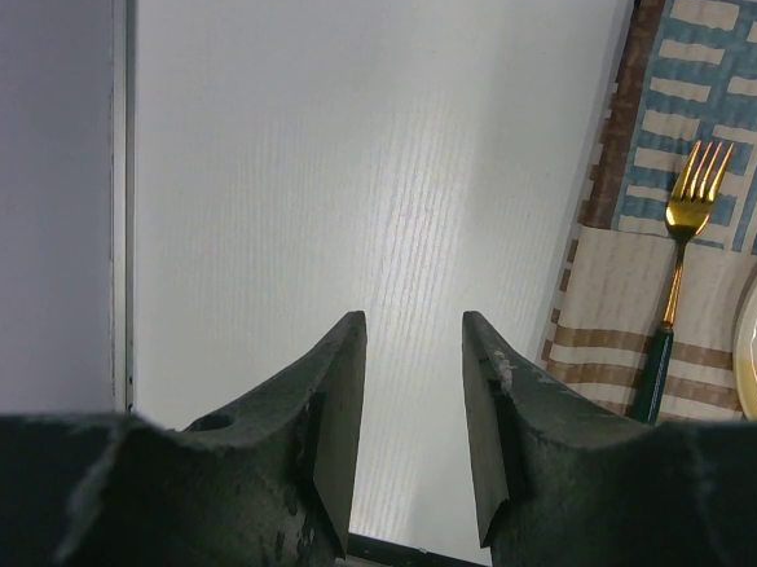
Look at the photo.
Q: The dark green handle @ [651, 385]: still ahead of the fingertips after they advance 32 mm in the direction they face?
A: yes
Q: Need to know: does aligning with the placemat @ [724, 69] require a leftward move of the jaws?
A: no
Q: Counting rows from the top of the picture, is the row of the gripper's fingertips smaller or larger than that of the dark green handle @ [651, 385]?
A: smaller
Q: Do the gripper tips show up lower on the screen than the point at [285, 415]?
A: no
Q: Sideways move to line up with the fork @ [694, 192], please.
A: right: 159 mm
